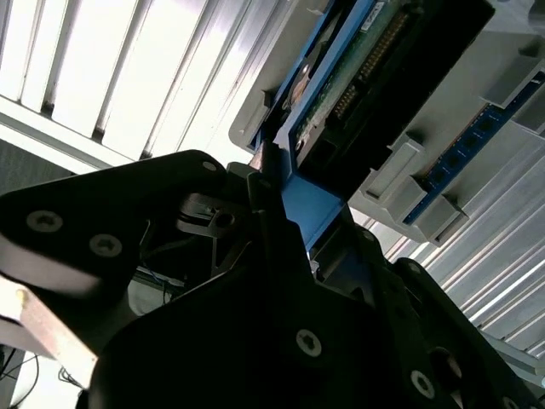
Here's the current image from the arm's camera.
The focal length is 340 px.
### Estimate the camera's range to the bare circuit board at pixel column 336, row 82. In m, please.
about 0.117 metres

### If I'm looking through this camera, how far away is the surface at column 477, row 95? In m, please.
about 0.244 metres

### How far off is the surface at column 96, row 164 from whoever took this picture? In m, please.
about 0.280 metres

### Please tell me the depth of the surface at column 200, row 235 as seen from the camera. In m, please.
about 0.109 metres

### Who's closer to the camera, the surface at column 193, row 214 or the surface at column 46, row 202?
the surface at column 46, row 202

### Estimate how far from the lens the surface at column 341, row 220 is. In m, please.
about 0.123 metres

